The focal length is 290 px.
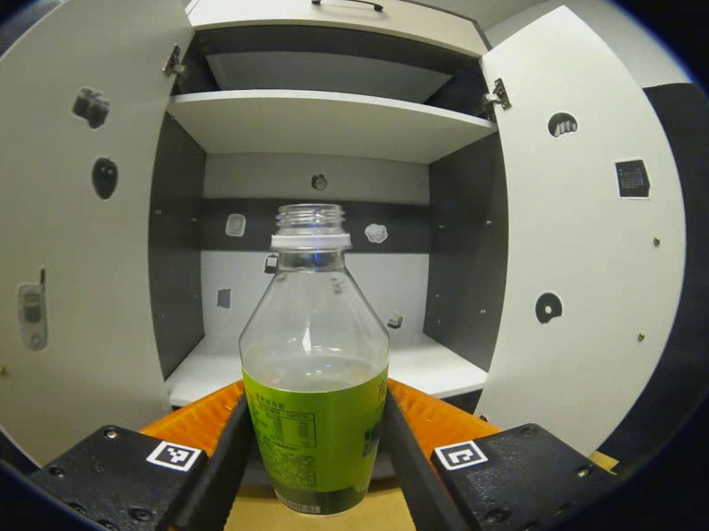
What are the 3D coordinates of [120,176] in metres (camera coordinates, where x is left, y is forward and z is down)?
(0.204, 0.179, -0.089)

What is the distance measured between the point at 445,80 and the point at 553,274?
0.462 m

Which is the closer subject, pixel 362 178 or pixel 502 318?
pixel 502 318

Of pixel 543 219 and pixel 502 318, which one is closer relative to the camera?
pixel 543 219

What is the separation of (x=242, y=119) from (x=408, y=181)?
1.230 feet

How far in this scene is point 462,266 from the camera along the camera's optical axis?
0.493 m

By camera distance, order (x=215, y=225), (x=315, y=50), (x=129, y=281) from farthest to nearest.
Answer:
(x=215, y=225) → (x=315, y=50) → (x=129, y=281)

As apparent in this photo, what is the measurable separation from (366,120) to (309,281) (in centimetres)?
37.0

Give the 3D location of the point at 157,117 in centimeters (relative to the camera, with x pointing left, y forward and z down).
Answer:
(21.5, 22.3, -18.9)

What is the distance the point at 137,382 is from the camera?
205 mm

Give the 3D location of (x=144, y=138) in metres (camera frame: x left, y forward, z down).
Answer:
(0.211, 0.209, -0.148)

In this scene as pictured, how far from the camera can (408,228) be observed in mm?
599

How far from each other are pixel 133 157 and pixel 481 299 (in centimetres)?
50.7

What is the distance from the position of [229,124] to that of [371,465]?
0.477 meters

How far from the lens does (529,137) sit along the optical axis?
29.2 centimetres

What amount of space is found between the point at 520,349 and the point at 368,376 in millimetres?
313

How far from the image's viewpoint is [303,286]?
105 millimetres

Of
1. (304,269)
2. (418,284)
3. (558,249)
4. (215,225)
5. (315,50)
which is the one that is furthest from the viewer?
(418,284)

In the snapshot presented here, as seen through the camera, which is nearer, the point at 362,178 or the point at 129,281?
the point at 129,281

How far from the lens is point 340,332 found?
0.101 m

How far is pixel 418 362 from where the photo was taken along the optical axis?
18.42 inches

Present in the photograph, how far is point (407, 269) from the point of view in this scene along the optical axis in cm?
60.5

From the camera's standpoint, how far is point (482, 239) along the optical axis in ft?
1.405
